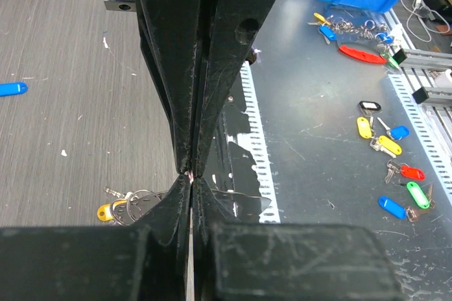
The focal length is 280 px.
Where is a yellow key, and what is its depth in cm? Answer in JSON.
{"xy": [384, 140], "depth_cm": 52.9}
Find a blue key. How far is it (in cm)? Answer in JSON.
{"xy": [11, 88], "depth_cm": 43.8}
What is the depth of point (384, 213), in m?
0.460
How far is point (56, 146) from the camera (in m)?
0.412
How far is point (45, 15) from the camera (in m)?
0.527
